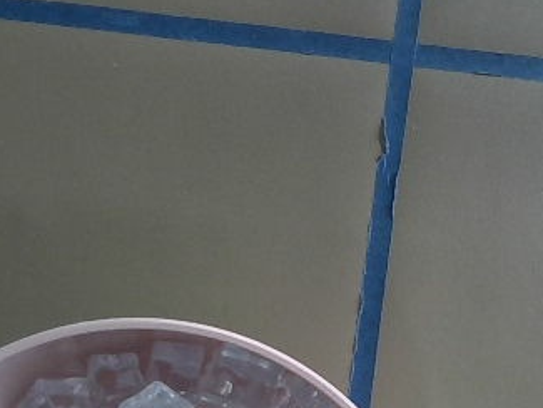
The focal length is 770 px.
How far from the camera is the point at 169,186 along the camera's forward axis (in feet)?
1.142

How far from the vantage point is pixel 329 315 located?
0.341 meters

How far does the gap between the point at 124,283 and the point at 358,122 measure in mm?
126

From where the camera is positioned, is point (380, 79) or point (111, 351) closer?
point (111, 351)

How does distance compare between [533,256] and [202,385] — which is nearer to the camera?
[202,385]

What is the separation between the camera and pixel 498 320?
1.102 ft

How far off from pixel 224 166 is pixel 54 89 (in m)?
0.082

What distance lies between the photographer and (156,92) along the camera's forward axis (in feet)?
1.148

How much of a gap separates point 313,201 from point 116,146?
91 millimetres

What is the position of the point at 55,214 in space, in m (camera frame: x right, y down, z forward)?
(-0.096, 0.005, 0.351)

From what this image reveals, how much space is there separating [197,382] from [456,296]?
4.86 inches

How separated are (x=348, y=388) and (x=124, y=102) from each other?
0.529 ft

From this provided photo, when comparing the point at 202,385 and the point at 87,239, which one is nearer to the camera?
the point at 202,385

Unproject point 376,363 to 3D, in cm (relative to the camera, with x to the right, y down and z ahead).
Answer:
(4.7, 7.1, 33.8)

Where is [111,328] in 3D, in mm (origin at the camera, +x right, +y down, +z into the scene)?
(-51, 40, 246)

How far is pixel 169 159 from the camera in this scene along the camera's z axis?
348 millimetres

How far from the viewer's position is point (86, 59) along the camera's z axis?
353 mm

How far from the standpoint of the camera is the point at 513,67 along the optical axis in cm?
34.0

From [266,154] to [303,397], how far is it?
118mm

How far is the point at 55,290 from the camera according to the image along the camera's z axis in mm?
349

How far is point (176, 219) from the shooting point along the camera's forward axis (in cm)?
34.7
